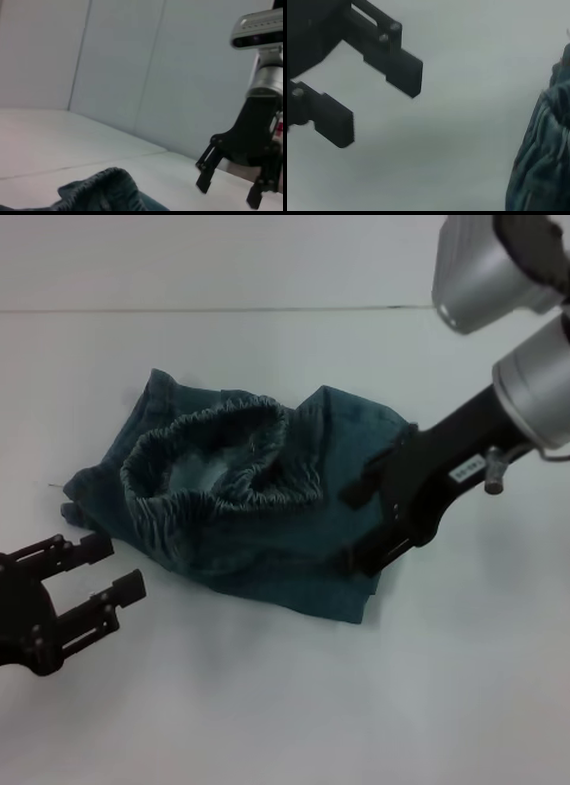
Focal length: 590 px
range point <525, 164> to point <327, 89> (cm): 20
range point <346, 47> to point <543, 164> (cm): 23
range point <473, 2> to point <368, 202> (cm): 20
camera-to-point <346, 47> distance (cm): 48
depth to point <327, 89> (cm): 45
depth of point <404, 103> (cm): 43
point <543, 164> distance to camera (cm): 30
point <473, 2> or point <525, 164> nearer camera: point <525, 164>
